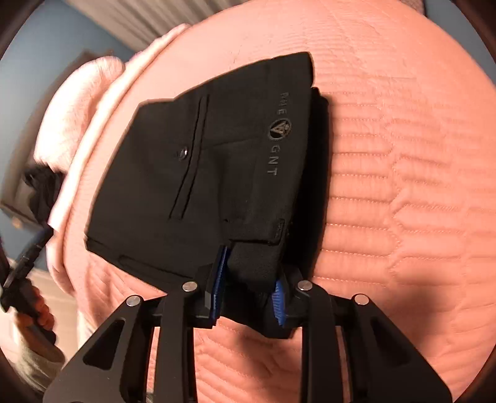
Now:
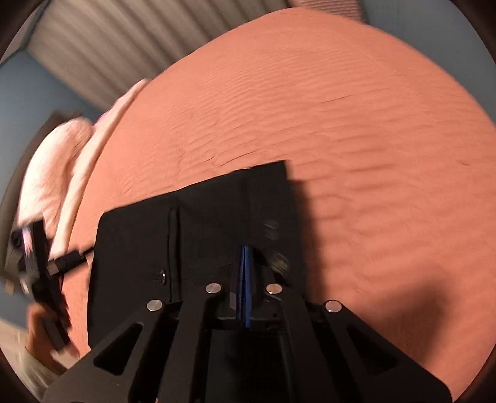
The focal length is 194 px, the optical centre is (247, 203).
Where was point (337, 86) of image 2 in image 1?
[386, 87]
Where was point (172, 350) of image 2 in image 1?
on the gripper
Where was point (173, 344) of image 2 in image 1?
on the gripper
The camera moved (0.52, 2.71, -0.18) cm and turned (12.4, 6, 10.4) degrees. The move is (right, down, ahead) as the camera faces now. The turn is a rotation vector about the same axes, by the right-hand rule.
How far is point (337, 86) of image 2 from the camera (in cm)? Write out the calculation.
Match in image 1: (386, 87)
Lens distortion: too large to triangulate
Depth ≈ 20.2 cm
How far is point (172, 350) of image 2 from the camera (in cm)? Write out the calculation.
Match in image 1: it moves with the camera, so can't triangulate
Depth ≈ 4.6 cm
